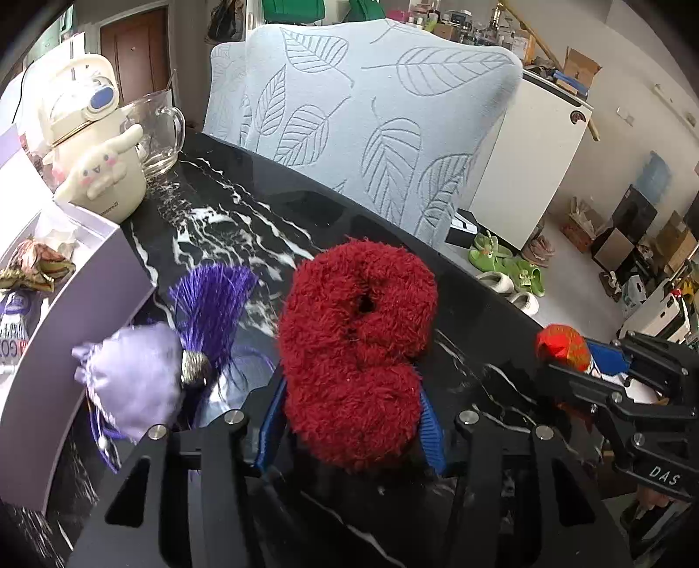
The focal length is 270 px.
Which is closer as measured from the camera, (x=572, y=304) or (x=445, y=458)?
(x=445, y=458)

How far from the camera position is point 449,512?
93 millimetres

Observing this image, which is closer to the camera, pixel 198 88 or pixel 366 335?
pixel 366 335

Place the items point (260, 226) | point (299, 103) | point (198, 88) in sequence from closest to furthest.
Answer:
1. point (260, 226)
2. point (299, 103)
3. point (198, 88)

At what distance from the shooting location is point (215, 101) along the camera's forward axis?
609 millimetres

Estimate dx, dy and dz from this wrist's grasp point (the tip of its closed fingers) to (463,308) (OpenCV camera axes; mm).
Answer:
(79, -26, 41)

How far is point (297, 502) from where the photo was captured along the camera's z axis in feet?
0.312

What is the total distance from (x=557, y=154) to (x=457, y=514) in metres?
1.468

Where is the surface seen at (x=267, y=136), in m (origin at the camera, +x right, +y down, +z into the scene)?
(-0.135, -0.264, 0.376)

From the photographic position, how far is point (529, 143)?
3.013 ft

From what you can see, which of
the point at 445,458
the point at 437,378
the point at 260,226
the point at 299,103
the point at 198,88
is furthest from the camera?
the point at 198,88

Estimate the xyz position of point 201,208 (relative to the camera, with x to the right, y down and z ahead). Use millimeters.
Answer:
(-137, -82, 215)

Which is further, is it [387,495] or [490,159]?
[490,159]

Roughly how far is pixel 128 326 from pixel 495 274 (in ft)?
4.333

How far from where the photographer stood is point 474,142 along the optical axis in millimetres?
246

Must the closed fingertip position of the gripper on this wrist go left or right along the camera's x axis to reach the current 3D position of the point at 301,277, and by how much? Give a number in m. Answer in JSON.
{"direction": "left", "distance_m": 0.020}

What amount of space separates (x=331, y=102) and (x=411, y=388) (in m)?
0.382

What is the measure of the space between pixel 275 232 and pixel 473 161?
0.241m

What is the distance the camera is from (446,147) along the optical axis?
265 mm

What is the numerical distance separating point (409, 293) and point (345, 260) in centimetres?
3.1

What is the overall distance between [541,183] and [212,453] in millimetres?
1519

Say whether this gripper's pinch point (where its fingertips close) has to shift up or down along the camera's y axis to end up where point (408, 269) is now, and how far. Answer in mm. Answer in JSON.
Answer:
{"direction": "up", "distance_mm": 46}

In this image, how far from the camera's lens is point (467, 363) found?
5.77 inches

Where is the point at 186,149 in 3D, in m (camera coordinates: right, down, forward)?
(-0.246, -0.222, 0.309)

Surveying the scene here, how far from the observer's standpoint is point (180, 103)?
2.252 meters

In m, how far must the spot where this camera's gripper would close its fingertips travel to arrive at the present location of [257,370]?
0.048

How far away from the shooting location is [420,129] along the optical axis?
0.889 feet
